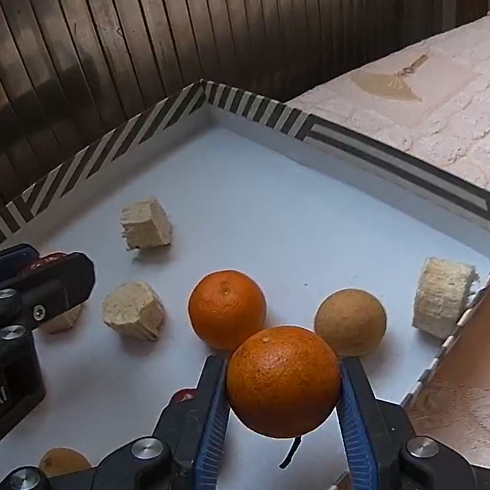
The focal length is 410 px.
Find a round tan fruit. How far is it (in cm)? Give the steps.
Pixel: (350, 322)
Endpoints: (329, 296), (377, 348)
Span in pixels = sqrt((377 - 329)**2 + (348 - 296)**2) = 71 px
Actual span ~ 2.7 cm
Distance = focal length * actual span / span in pixels = 410 * 2.7 / 71 = 15.6 cm
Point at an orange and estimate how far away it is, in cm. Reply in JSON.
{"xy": [284, 380], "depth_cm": 10.2}
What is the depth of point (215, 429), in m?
0.092
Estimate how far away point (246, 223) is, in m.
0.219
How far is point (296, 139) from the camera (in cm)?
23.5
